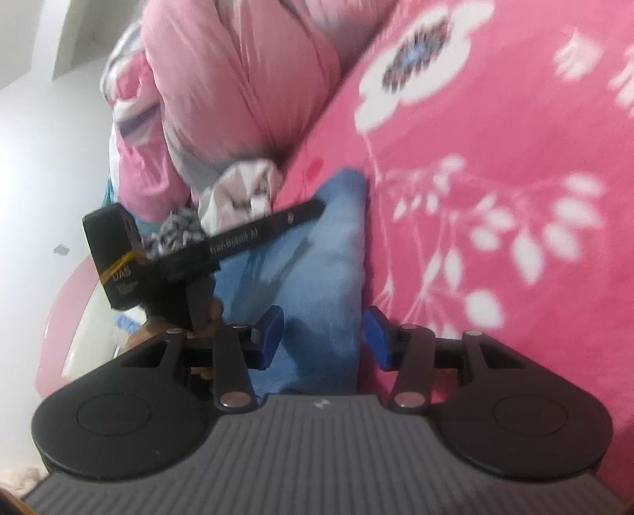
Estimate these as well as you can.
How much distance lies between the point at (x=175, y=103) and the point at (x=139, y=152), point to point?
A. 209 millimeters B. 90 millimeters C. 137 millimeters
A

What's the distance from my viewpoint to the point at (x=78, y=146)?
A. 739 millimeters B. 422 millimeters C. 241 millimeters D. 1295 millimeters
D

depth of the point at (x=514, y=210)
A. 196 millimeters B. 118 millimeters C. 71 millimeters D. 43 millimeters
B

